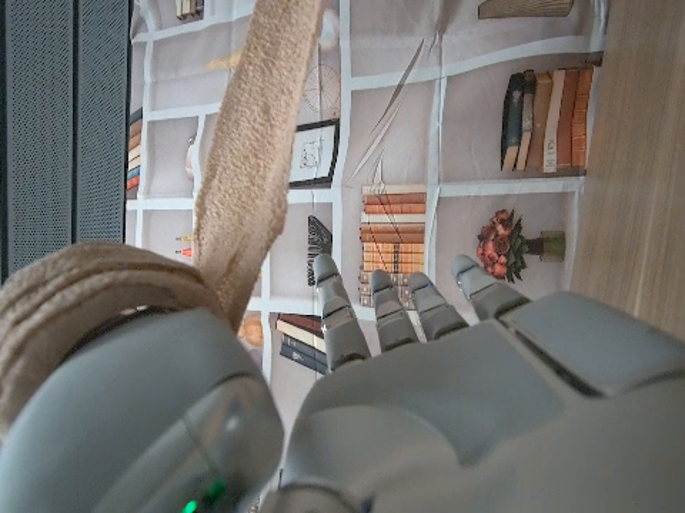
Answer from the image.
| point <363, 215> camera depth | 533 millimetres |
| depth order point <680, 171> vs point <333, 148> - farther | Point <333, 148> |
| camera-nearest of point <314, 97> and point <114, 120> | Point <314, 97> |
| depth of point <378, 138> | 524 millimetres |
